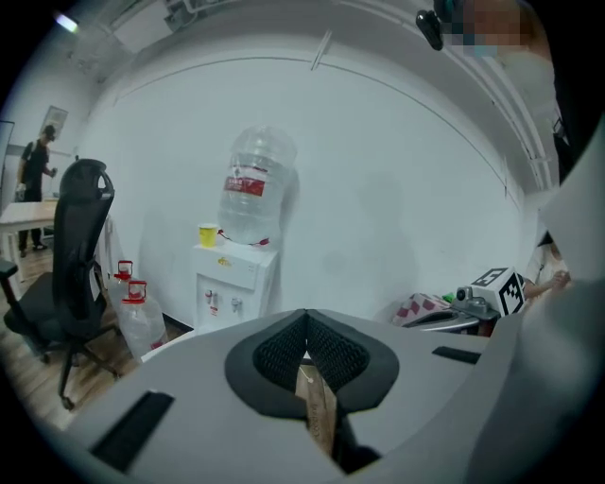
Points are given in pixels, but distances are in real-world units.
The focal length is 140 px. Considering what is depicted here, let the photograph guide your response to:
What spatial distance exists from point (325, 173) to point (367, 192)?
250 millimetres

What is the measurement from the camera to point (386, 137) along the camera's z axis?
2.225 feet

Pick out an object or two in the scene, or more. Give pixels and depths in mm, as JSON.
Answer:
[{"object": "dispenser", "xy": [233, 283], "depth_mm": 466}]

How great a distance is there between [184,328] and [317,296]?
3.455 feet

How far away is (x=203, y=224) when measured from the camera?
46.3 cm

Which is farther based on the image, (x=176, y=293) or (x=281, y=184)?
(x=176, y=293)

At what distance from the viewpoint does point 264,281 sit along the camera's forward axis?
0.47 metres

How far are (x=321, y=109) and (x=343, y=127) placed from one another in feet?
0.56

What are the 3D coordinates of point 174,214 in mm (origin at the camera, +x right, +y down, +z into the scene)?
(-805, -171, 701)

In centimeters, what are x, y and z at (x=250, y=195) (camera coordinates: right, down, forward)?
(-18.9, -16.4, 47.4)

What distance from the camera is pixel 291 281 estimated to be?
2.544 feet

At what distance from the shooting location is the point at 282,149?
1.642 ft

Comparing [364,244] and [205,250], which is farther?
[364,244]

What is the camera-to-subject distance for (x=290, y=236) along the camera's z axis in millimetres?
744

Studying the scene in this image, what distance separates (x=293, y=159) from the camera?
57.6 cm

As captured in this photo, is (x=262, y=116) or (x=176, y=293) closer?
(x=262, y=116)

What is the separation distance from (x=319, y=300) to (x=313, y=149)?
0.84m

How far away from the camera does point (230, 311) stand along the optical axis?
0.52m
